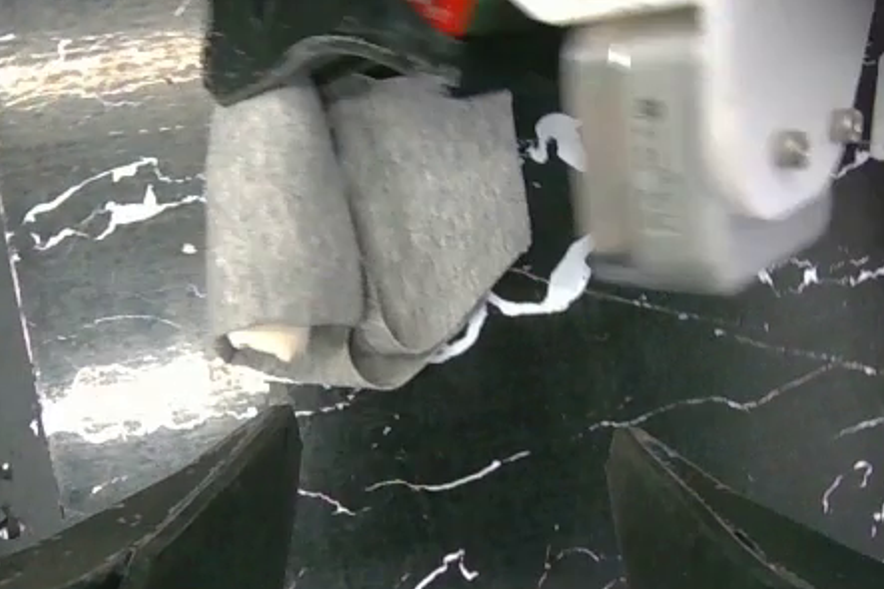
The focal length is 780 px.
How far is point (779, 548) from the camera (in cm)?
8.5
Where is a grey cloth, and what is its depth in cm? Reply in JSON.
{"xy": [370, 206], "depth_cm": 25.2}
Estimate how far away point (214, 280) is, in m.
0.214
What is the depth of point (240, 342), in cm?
21.5
